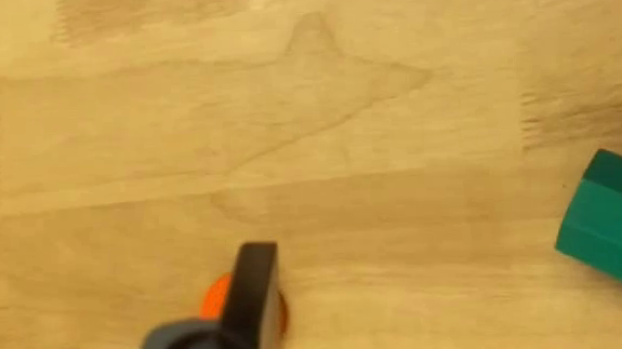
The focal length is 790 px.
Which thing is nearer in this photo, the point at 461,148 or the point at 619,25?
the point at 619,25

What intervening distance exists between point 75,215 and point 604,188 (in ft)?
0.819

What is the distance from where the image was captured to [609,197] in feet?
0.798

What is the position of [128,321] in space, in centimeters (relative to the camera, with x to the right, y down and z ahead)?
(-8.4, 6.8, 36.9)

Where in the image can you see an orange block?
(216, 297)

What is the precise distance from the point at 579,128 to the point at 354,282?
0.349 feet

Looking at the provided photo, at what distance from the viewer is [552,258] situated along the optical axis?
28.7 centimetres

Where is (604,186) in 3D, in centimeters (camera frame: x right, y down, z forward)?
(9.2, 0.4, 24.4)

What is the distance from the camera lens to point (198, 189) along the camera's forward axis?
356mm

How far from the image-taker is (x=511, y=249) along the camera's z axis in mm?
294

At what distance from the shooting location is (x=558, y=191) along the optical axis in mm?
287

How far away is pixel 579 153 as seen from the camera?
0.285 meters

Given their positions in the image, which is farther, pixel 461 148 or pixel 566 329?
pixel 461 148

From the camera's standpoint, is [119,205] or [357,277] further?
[119,205]

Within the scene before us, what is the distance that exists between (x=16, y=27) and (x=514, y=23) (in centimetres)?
25.2

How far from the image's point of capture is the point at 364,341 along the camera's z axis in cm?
31.7

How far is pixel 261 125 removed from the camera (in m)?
0.344
